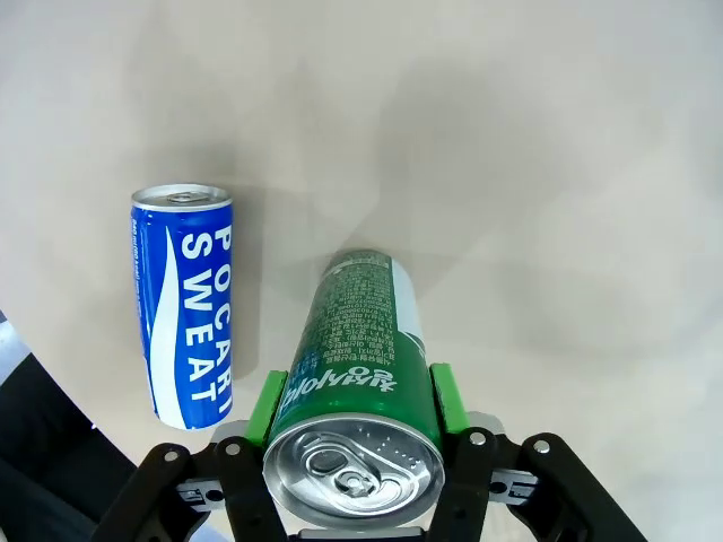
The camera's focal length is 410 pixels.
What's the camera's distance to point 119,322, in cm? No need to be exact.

25 centimeters

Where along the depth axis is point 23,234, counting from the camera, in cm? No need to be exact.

23 centimeters

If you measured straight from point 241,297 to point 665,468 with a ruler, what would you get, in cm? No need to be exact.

39 centimeters

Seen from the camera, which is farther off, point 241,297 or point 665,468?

point 665,468

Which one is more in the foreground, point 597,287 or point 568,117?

point 568,117

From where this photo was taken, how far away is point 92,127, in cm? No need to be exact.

20 centimeters

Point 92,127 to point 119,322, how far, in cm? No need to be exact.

13 centimeters

